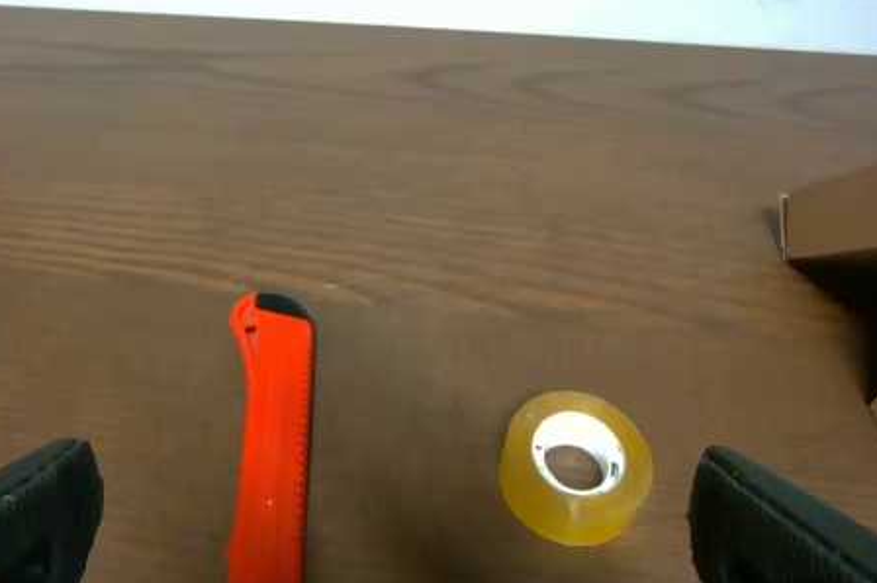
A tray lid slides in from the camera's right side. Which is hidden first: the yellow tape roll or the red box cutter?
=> the yellow tape roll
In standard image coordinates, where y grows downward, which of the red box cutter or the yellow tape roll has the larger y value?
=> the yellow tape roll
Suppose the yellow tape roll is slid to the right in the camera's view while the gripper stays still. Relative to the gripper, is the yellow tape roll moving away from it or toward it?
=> away from it
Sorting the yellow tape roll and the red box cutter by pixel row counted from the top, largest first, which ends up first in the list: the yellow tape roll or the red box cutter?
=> the yellow tape roll
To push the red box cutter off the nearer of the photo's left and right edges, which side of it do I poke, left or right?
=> right
